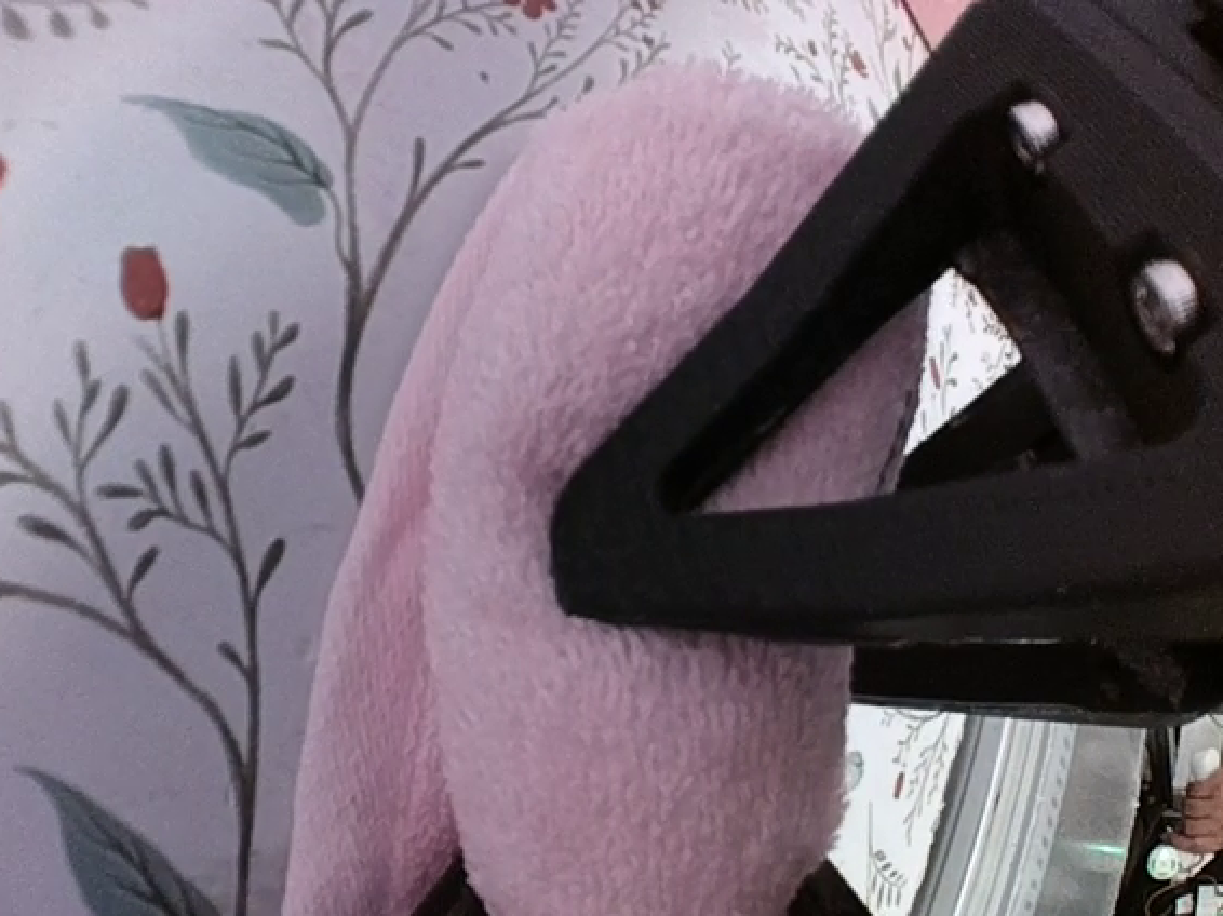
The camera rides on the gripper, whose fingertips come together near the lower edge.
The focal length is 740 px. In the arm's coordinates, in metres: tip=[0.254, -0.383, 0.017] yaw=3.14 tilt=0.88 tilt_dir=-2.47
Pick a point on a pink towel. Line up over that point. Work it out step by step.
Pink towel: at (634, 787)
Going straight down, the gripper lands at: (637, 880)
Offset right in the image: about -0.013 m
Offset up in the image: about 0.020 m
Image right, in the arm's axes = (cos(yaw), sin(yaw)) = (cos(3.14), sin(3.14)) = (-1.000, 0.002)
Image up, in the arm's axes = (-sin(yaw), cos(yaw)) = (-0.002, -1.000)
Move = offset right * image right + offset up * image up = -0.013 * (-1.000, 0.002) + 0.020 * (-0.002, -1.000) = (0.013, -0.020) m
Goal = tip + move = (0.254, -0.383) + (0.013, -0.020) = (0.267, -0.403) m
Length of the move = sqrt(0.013^2 + (-0.020)^2) = 0.024 m
Lined up to begin with (within 0.02 m)? 0.024 >= 0.02, so no
